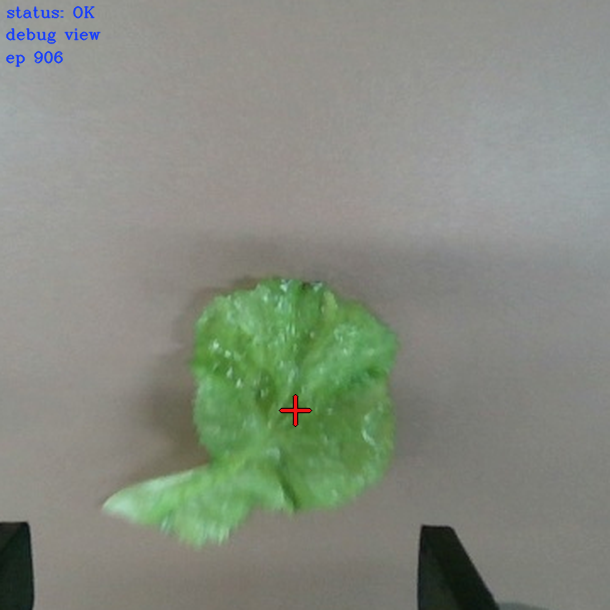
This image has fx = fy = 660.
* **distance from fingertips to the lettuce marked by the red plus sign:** 6.9 inches
